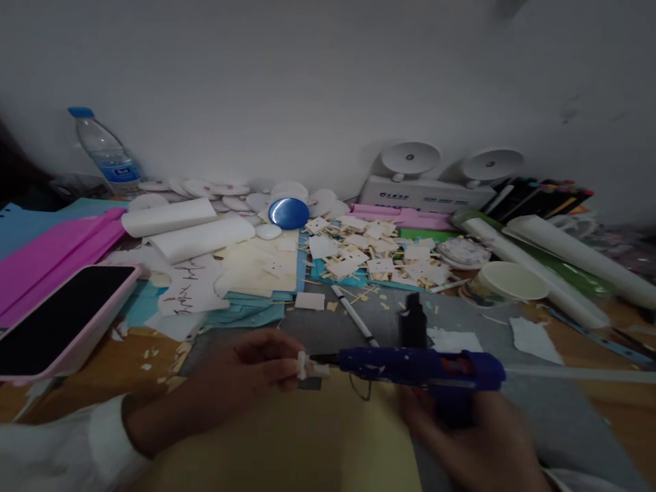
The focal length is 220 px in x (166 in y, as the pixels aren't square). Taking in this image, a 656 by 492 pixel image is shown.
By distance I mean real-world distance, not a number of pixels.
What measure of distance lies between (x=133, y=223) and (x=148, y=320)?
0.221 meters

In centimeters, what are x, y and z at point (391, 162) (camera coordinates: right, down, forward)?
(11.2, -20.0, 41.5)

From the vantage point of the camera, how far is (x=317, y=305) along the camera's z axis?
1.018 ft

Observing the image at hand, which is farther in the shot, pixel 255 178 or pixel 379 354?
pixel 255 178

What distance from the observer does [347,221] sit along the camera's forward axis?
408 mm

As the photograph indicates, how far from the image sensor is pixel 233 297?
0.289 metres

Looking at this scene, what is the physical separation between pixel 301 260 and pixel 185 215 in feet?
0.789

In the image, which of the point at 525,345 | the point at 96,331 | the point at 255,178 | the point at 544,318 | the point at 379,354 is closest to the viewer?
the point at 379,354

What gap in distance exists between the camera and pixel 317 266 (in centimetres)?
35.8

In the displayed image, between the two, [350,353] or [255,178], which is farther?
[255,178]

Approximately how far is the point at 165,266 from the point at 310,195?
0.319 meters

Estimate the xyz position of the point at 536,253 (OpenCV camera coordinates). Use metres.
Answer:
(0.340, 0.016, 0.417)

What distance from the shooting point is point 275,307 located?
0.295 meters

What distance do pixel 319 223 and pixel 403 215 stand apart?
184 mm

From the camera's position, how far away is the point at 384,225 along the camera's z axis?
41.7 centimetres

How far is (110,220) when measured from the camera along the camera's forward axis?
0.350 m

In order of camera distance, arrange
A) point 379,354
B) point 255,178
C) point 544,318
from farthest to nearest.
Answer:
point 255,178 > point 544,318 > point 379,354

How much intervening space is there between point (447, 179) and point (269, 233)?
0.372 metres

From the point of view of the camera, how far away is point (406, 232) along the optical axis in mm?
473

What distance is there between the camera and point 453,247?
1.381 feet

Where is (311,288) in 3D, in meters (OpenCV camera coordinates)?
(-0.026, 0.087, 0.335)

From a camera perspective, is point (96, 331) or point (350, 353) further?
point (96, 331)

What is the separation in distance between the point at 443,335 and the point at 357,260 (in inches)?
6.72
